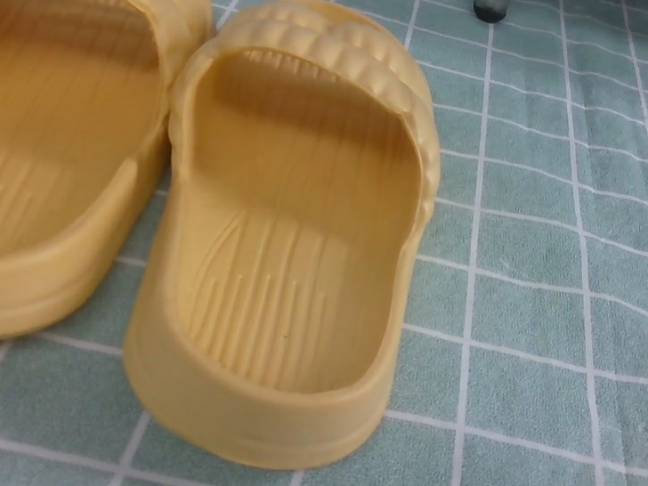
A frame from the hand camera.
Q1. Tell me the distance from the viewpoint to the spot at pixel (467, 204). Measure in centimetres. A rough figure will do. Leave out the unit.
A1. 35

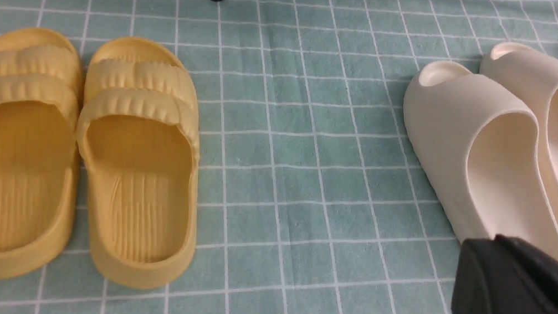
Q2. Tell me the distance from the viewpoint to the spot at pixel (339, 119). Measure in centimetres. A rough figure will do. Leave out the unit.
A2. 54

